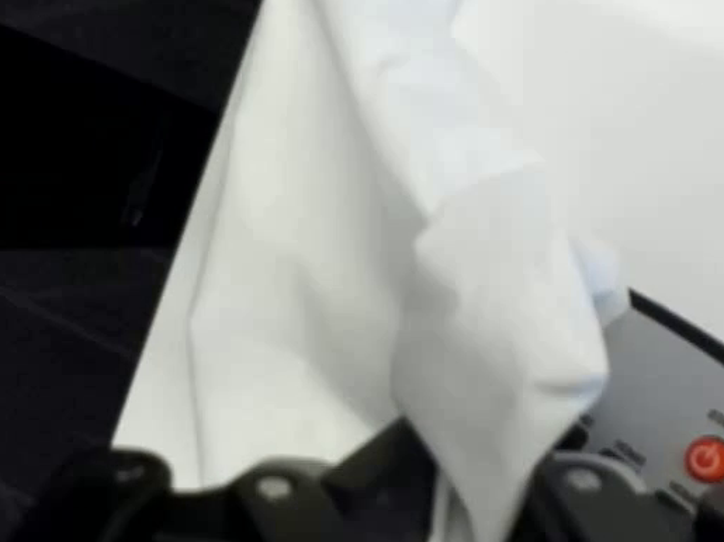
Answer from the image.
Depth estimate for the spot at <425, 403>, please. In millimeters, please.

146 millimeters from the camera.

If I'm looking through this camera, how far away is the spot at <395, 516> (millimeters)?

That's 136 millimeters.

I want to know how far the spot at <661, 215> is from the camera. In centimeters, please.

Its depth is about 19.9 centimeters.

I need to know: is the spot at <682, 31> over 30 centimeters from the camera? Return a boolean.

False

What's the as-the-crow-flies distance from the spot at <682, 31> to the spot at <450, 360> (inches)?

approx 3.5 inches

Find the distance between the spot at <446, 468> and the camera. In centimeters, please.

The camera is 14.2 centimeters from the spot at <446, 468>.

